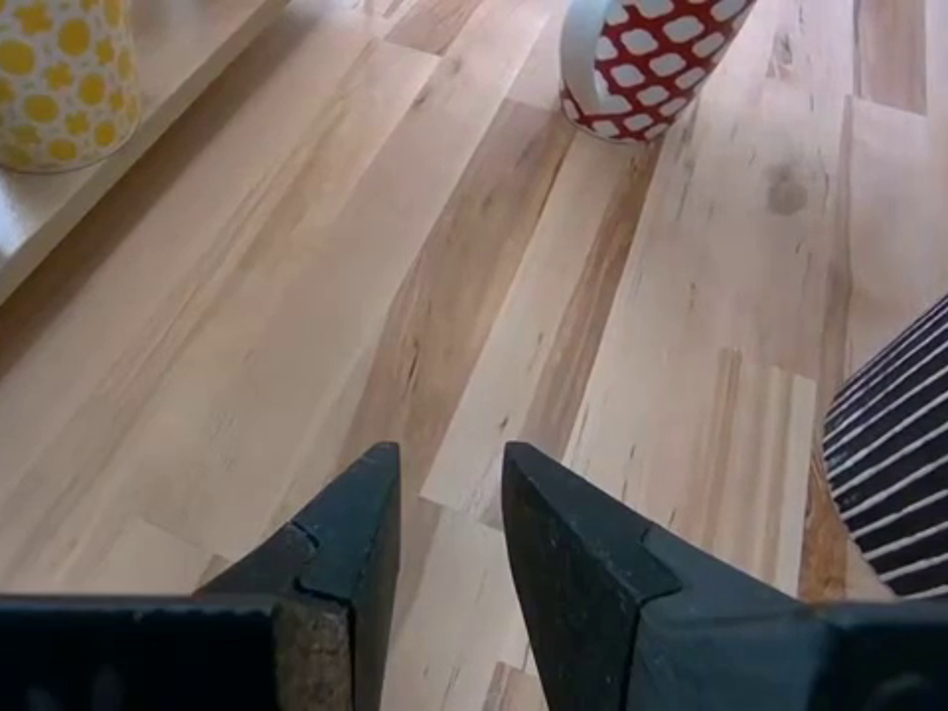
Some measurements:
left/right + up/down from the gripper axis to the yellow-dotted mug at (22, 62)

left: 0.130 metres and up: 0.076 metres

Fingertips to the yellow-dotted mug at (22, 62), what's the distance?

approx 0.194 metres

